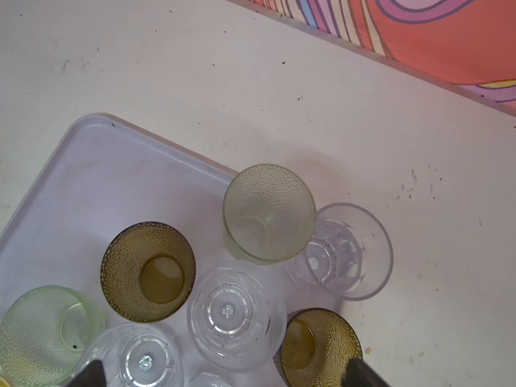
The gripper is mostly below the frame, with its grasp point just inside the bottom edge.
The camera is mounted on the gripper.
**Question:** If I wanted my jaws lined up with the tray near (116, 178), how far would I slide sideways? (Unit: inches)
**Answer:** left 5.4 in

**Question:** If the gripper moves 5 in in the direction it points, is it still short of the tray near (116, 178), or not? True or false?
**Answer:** true

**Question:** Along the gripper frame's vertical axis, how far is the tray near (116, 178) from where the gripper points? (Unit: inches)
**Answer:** down 1.4 in

